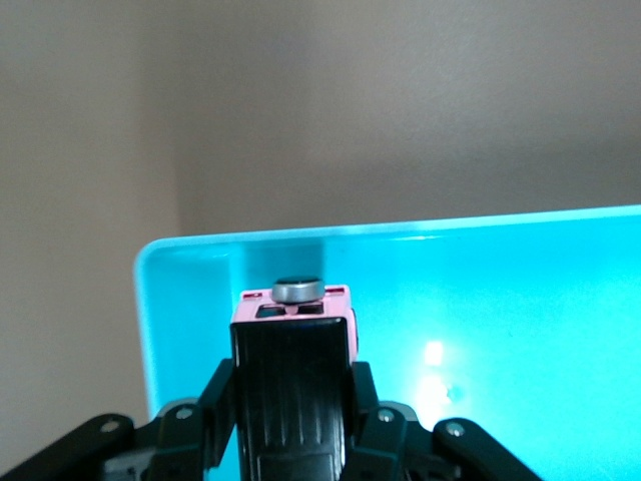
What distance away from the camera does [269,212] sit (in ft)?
0.890

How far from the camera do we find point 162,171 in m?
0.276

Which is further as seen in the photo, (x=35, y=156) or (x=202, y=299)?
(x=35, y=156)

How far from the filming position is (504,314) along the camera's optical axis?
262 mm

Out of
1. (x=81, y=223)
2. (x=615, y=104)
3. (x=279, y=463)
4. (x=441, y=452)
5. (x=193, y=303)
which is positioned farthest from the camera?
(x=81, y=223)

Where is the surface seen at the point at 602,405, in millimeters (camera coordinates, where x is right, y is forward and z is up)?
(189, 260, -110)

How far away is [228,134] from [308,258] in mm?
103

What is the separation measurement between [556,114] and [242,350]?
249mm

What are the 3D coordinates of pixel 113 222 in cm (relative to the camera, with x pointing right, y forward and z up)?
(-15.2, 28.0, 1.4)

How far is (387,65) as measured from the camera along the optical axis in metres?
0.261

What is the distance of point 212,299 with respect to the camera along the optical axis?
24.5cm

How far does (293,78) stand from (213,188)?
0.310 feet

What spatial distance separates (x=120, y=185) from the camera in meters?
0.279

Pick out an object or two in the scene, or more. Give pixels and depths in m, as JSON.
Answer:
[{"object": "pink jeep toy", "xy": [247, 309], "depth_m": 0.150}]

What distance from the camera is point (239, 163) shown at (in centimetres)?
27.2

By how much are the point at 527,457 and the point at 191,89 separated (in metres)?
0.347

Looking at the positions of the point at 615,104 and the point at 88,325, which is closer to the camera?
the point at 615,104

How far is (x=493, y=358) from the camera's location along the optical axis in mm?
264
